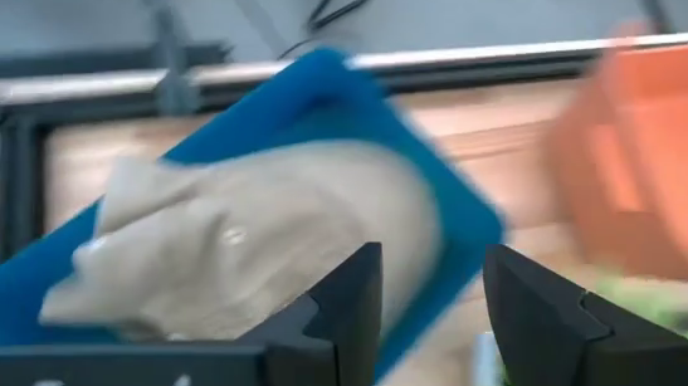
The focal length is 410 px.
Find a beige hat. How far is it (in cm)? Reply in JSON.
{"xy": [223, 234], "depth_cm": 19.7}
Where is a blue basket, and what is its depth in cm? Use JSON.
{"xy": [321, 102], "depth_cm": 33.0}
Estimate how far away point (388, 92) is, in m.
0.347
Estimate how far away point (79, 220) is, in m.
0.222
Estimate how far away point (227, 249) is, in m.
0.197
